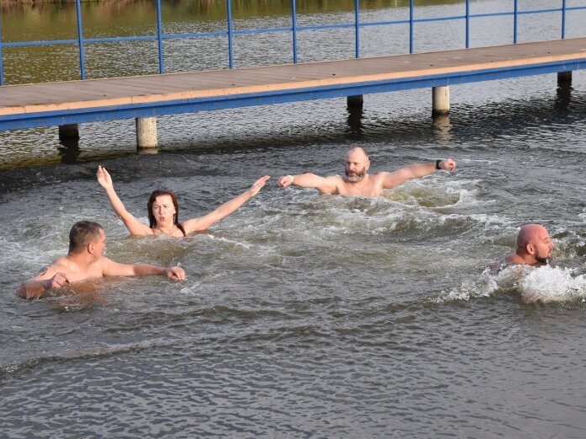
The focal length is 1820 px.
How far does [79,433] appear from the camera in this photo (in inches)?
398

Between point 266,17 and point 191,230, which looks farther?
point 266,17

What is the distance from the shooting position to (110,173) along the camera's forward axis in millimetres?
23256

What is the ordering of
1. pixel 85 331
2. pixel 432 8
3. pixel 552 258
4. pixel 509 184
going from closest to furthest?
1. pixel 85 331
2. pixel 552 258
3. pixel 509 184
4. pixel 432 8

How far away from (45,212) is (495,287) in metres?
6.68

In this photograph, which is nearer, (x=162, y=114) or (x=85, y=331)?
(x=85, y=331)

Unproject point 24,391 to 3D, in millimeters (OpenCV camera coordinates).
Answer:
(-1638, 1051, 11150)

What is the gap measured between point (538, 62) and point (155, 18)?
31.9m

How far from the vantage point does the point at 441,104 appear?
30687 mm

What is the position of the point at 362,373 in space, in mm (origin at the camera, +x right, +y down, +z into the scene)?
(433, 967, 11436)

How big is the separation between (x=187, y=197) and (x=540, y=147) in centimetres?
670

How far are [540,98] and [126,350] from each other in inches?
911

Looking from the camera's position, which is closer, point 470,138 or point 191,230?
point 191,230

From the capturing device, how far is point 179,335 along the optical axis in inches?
499

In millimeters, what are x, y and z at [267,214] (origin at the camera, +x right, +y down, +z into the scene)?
(-259, -52, 18715)

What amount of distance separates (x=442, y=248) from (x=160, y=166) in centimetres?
831

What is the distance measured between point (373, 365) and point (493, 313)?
1905 millimetres

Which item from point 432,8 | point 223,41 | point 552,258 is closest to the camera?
point 552,258

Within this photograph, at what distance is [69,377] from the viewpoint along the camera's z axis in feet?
37.6

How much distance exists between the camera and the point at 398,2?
75426 mm

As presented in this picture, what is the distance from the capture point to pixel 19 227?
711 inches

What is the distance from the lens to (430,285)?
14296 mm

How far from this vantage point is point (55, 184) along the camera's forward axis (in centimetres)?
2225
